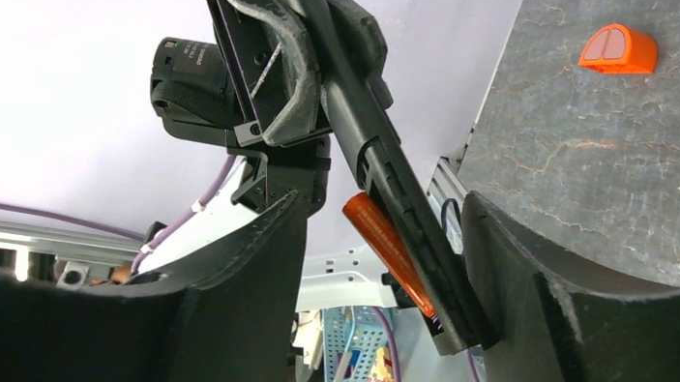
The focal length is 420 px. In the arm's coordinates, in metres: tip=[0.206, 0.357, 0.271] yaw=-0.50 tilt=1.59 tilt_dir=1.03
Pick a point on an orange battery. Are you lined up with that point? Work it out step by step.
Orange battery: at (387, 251)
Going straight down, the gripper lands: right of the image
Gap right in the image ≈ 0.009 m (measured in the arm's xy plane; from this camera angle, the point appears left of the landing spot)
Gap up in the image ≈ -0.026 m
Image right, in the arm's axes = (cos(yaw), sin(yaw)) = (cos(-0.50), sin(-0.50)) = (0.878, -0.479)
Image up, in the arm's axes = (-sin(yaw), cos(yaw)) = (0.479, 0.878)
Move = gap right × image right + gap up × image up = 0.009 × (0.878, -0.479) + (-0.026) × (0.479, 0.878) = (-0.005, -0.027) m
Target = tip + move = (0.206, 0.357) + (-0.005, -0.027) = (0.201, 0.330) m
Length of the move = √((-0.005)² + (-0.027)²) = 0.027 m
Lined up (within 0.02 m)? 0.027 ≥ 0.02, so no
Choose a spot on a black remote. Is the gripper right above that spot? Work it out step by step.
Black remote: at (368, 135)
Going straight down, the gripper lands: right of the image
Gap right in the image ≈ 0.031 m (measured in the arm's xy plane; from this camera angle, the point appears left of the landing spot)
Gap up in the image ≈ -0.002 m
Image right, in the arm's axes = (cos(yaw), sin(yaw)) = (cos(-0.50), sin(-0.50)) = (0.878, -0.479)
Image up, in the arm's axes = (-sin(yaw), cos(yaw)) = (0.479, 0.878)
Move = gap right × image right + gap up × image up = 0.031 × (0.878, -0.479) + (-0.002) × (0.479, 0.878) = (0.026, -0.017) m
Target = tip + move = (0.206, 0.357) + (0.026, -0.017) = (0.232, 0.340) m
Length of the move = √(0.026² + (-0.017)²) = 0.031 m
Lined up (within 0.02 m)? 0.031 ≥ 0.02, so no
